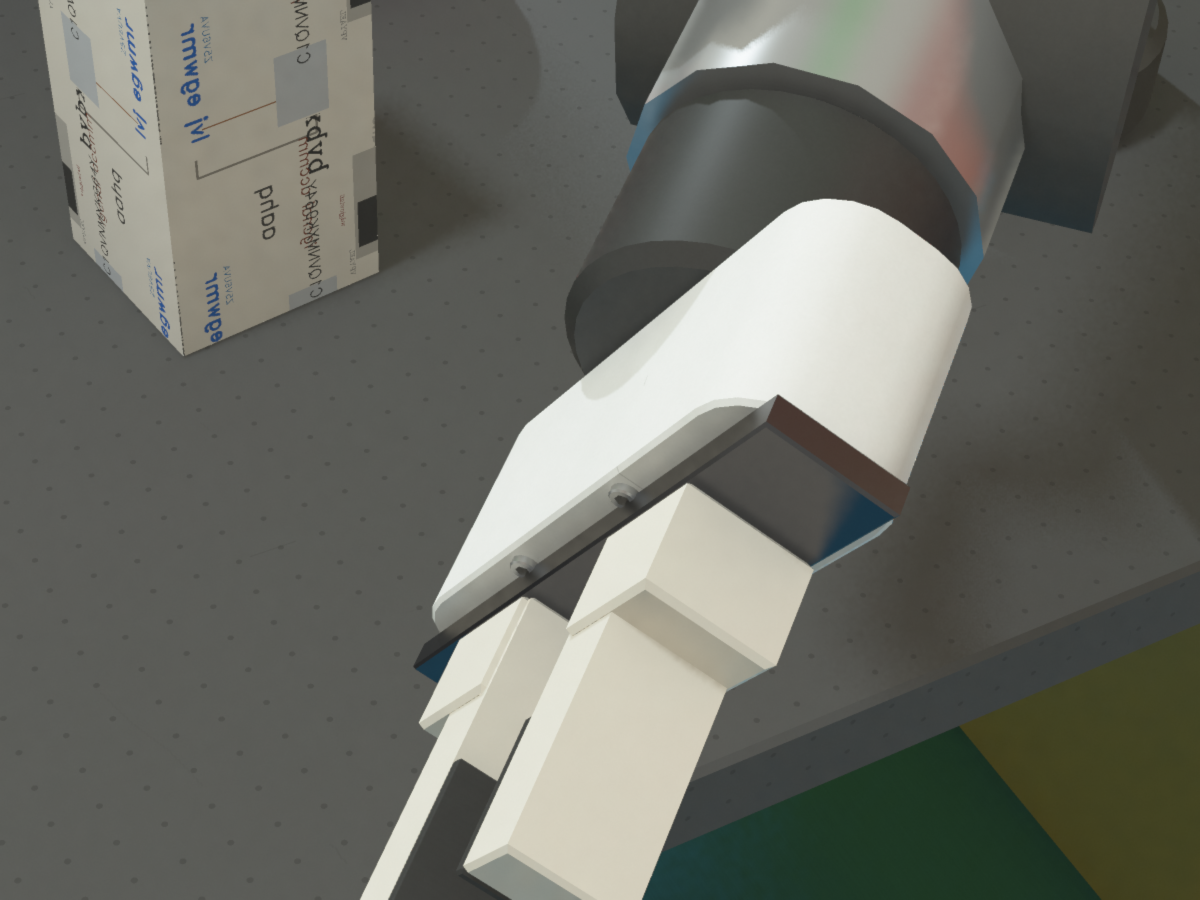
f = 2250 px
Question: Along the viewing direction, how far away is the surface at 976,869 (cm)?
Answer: The depth is 152.9 cm.

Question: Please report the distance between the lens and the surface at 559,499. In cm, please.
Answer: 35.8 cm, roughly.

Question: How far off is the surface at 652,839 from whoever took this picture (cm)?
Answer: Close to 31.1 cm.

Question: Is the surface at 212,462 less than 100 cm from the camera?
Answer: Yes

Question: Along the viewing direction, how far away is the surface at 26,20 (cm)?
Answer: Looks like 80.1 cm.

